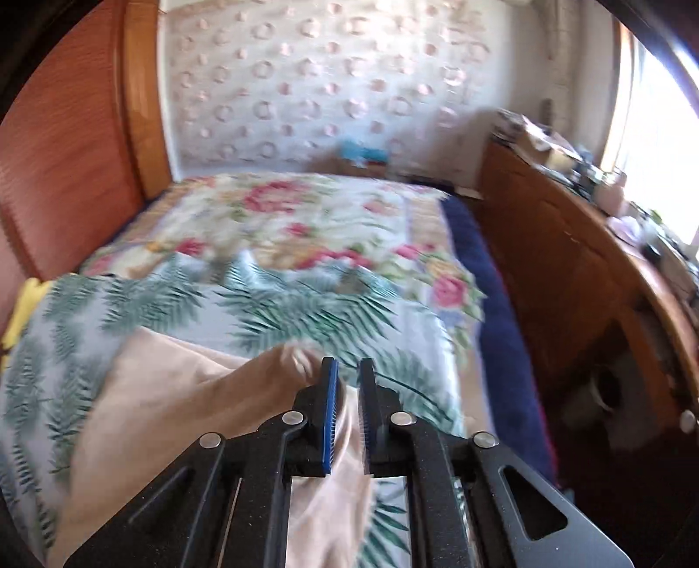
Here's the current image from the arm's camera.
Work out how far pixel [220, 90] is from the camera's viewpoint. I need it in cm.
around 126.4 cm
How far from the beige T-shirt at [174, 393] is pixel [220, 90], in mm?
around 1953 mm
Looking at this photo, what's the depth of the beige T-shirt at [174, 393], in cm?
around 17.0 cm
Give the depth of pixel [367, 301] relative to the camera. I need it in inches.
around 10.5 in
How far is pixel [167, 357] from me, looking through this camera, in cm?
around 19.0 cm
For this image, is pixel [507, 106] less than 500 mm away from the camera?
nope
